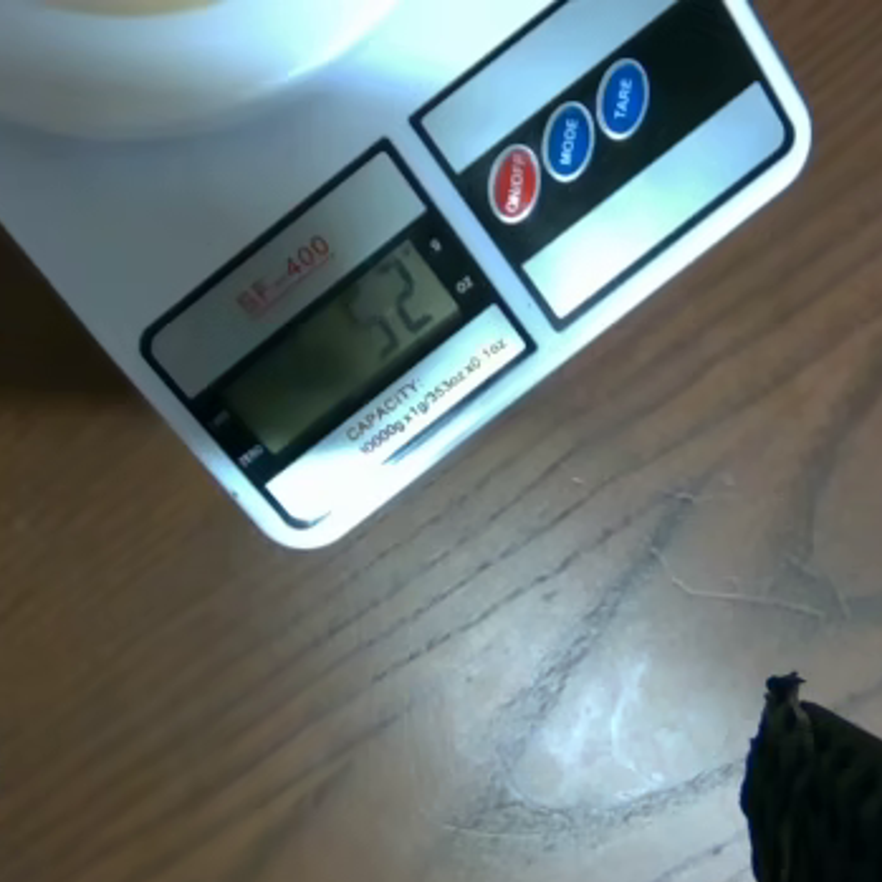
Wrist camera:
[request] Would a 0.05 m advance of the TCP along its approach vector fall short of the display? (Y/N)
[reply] Y.
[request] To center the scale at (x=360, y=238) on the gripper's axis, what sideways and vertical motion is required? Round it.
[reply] Left: 0.00 m and up: 0.04 m.
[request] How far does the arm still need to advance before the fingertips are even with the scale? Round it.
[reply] 0.11 m.
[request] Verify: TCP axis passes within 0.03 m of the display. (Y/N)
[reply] Y.
